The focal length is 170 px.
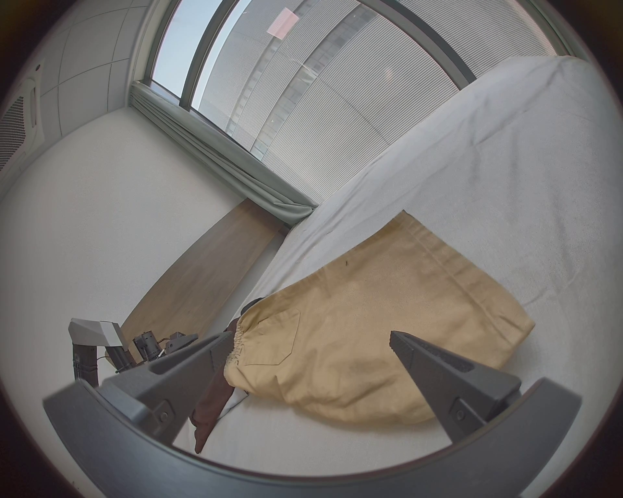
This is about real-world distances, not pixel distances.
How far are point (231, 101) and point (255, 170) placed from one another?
2.065 ft

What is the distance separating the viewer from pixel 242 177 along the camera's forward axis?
115.6cm

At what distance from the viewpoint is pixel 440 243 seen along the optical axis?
0.555ft

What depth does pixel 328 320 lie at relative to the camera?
238 millimetres

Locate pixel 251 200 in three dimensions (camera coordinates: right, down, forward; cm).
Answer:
(-49.2, -40.9, 133.6)

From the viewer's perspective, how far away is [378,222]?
0.343m

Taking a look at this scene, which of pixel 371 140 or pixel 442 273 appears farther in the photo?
pixel 371 140

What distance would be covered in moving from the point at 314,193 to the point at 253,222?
523 mm

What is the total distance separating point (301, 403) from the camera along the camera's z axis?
156 mm

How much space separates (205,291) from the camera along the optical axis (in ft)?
2.825

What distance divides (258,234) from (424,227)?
1.181 m

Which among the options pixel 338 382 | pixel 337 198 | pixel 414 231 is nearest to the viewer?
pixel 338 382

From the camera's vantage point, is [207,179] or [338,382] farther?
[207,179]

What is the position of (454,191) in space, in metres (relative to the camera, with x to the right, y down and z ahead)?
(0.224, -0.091, 0.204)

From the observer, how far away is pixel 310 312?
0.295 meters

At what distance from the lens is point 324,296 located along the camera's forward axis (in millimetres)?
299

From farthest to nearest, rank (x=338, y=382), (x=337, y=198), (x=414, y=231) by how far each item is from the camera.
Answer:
(x=337, y=198) → (x=414, y=231) → (x=338, y=382)

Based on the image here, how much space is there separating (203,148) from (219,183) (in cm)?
31.3

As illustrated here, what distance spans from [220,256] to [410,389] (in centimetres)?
113.3

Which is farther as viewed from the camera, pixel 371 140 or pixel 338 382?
pixel 371 140

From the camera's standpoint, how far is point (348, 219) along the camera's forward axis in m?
0.513

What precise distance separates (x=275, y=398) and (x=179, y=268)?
3.164 feet

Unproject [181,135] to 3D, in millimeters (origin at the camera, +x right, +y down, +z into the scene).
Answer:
(-1072, -950, 1018)
